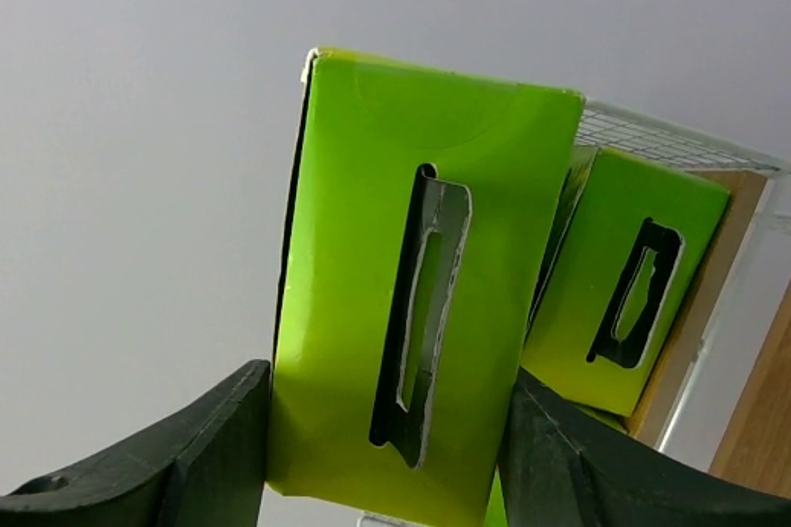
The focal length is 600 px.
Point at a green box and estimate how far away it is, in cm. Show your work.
Pixel: (410, 150)
Opposite edges: (354, 506), (447, 72)
Span in the image = sqrt((447 - 354)^2 + (506 - 72)^2) = 444 px
True span ≈ 8.9 cm
Distance = focal length * true span / span in the image = 600 * 8.9 / 444 = 12.0 cm
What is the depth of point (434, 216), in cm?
11.4
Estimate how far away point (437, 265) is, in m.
0.116
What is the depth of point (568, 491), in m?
0.081
